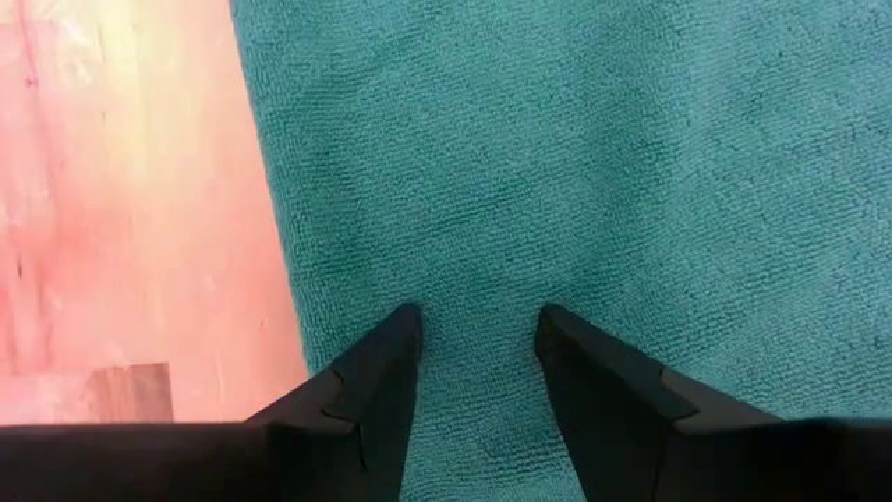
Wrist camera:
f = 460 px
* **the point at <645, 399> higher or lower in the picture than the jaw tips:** lower
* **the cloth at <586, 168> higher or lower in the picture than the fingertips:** higher
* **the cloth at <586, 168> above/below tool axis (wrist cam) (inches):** 1.5 up
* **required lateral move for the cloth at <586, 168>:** right
